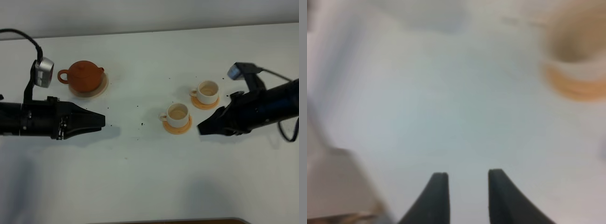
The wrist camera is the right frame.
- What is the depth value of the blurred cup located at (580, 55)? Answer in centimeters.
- The camera is 24.0 cm from the blurred cup located at (580, 55).
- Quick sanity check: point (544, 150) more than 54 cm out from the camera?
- no
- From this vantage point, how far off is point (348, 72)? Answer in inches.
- The depth is 18.5 in.
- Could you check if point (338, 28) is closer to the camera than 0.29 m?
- no
